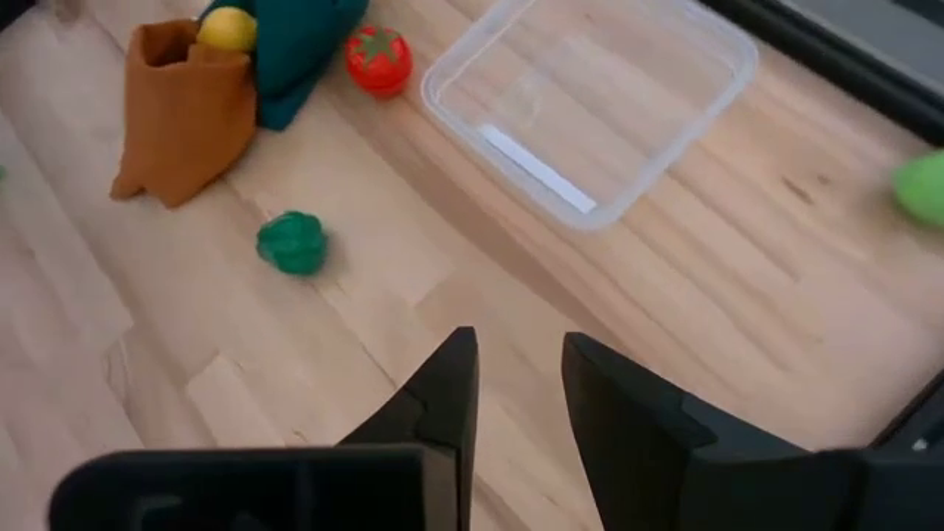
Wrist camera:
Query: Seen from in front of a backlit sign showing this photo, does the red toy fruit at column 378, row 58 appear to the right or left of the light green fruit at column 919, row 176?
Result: Left
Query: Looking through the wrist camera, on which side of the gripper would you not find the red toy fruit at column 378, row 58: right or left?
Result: Right
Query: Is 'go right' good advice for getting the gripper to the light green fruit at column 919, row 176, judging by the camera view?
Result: Yes
